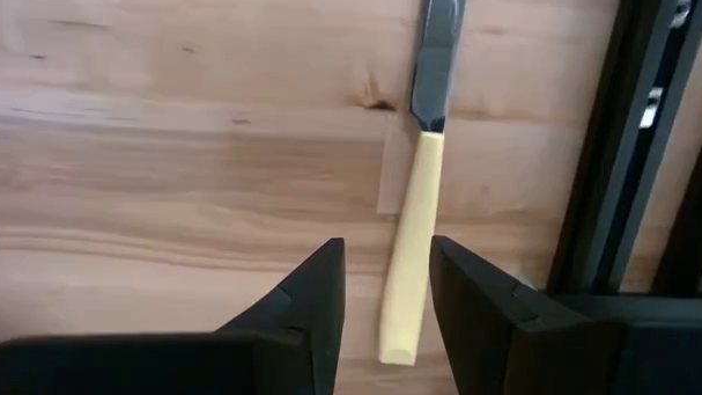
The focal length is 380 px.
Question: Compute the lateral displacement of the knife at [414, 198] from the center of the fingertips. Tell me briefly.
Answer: Should be 0.6 inches right.

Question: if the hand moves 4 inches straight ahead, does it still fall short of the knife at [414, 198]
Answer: no

